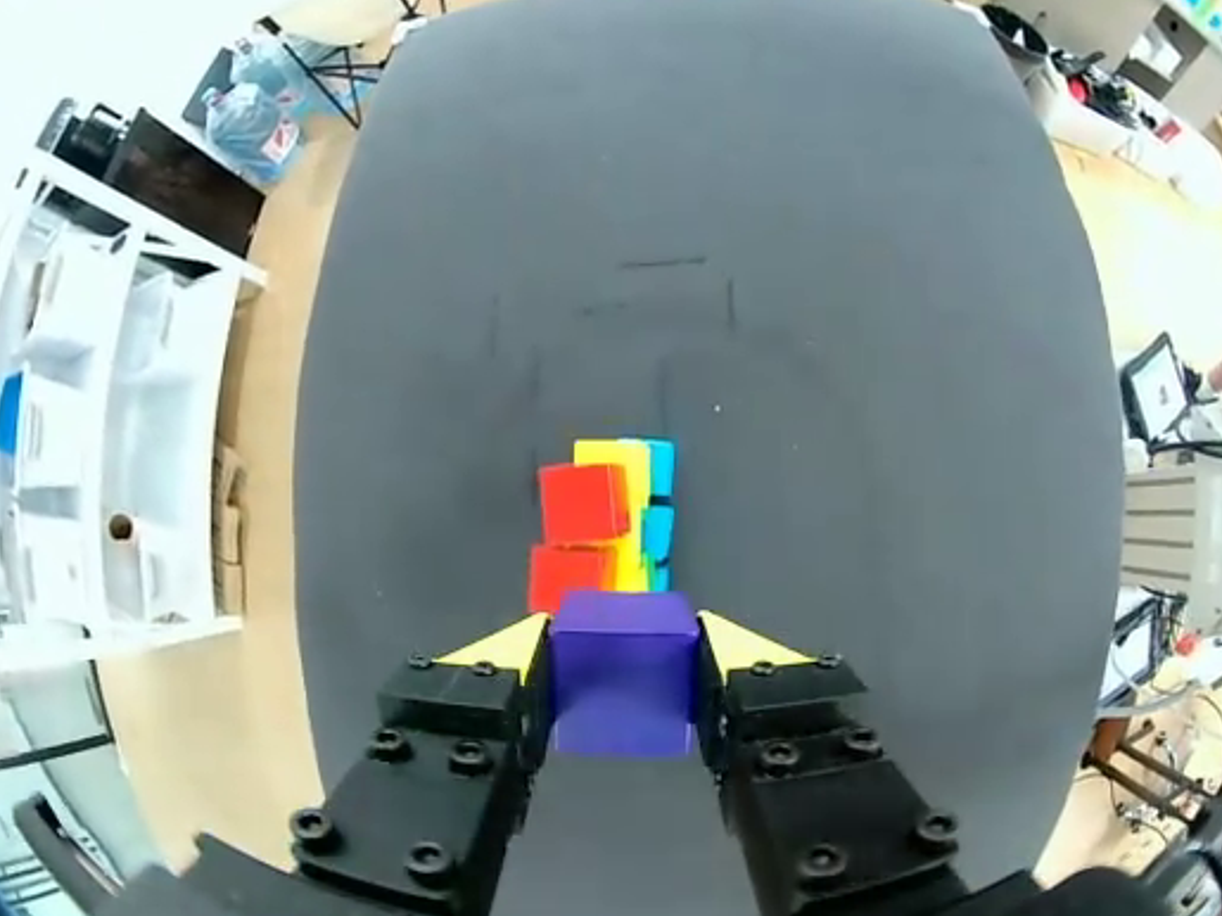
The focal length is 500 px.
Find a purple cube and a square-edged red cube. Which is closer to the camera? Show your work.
Purple cube: pixel (622, 646), depth ≈ 9.7 cm
Square-edged red cube: pixel (584, 509), depth ≈ 19.1 cm
Depths: 9.7 < 19.1
Closer: purple cube
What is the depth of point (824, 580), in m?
0.281
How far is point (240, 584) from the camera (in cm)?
114.3
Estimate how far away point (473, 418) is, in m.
0.329
